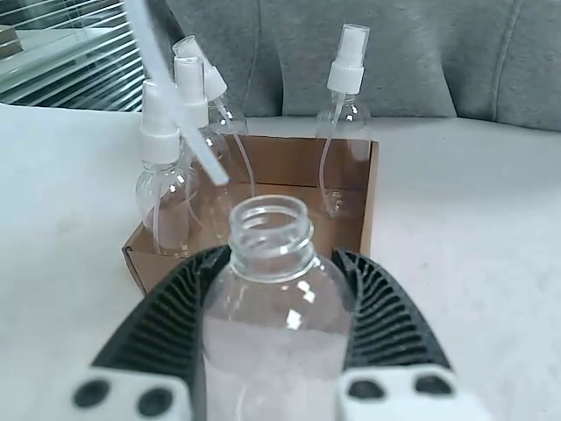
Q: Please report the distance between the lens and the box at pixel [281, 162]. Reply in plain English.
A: The box at pixel [281, 162] has a depth from the camera of 13.9 inches.
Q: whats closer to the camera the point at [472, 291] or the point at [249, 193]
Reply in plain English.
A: In this photo, of the point at [472, 291] and the point at [249, 193], the one closer to the camera is the point at [472, 291].
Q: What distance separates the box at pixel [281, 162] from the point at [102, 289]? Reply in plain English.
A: A straight line from the box at pixel [281, 162] to the point at [102, 289] would be 7.0 inches long.
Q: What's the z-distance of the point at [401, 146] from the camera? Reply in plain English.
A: The picture puts the point at [401, 146] at a depth of 16.7 inches.
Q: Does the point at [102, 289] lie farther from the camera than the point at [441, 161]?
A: no
